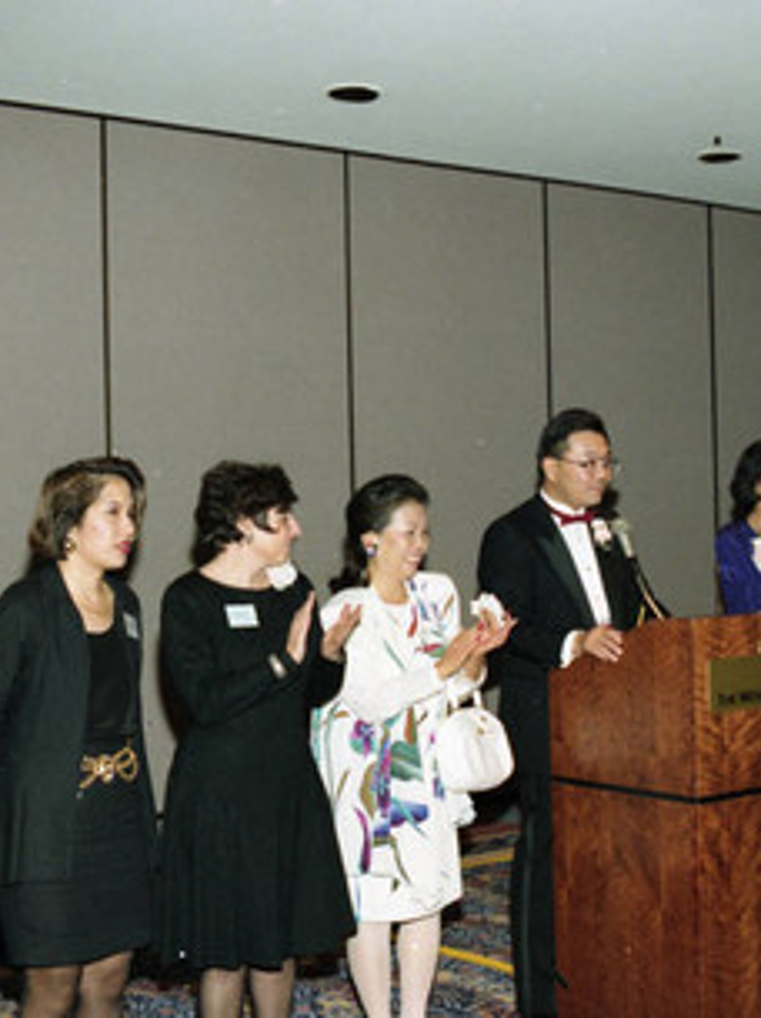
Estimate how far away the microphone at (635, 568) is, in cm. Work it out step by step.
Edge pixels: (606, 513), (657, 619)
True size across the line of sight ~ 32.4 cm
Size in pixels = sqrt((657 - 606)**2 + (619 - 513)**2) = 118 px
Focal length ~ 1510 px
Distance = focal length * true size / size in pixels = 1510 * 32.4 / 118 = 414.6 cm
